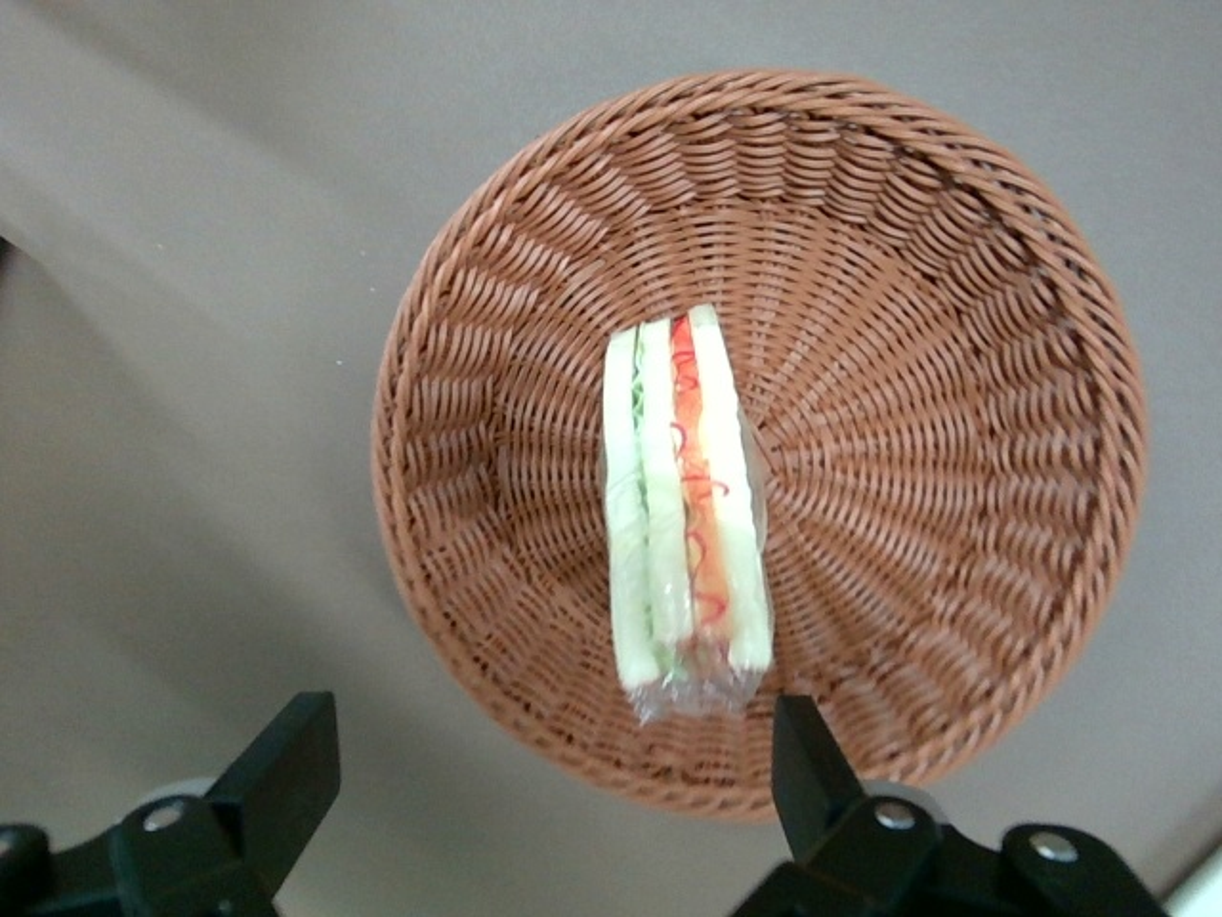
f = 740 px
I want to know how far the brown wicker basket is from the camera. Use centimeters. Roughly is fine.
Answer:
31
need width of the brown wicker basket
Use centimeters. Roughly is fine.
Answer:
29
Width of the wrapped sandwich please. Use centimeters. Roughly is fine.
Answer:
5
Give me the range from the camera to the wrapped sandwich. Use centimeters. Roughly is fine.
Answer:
23
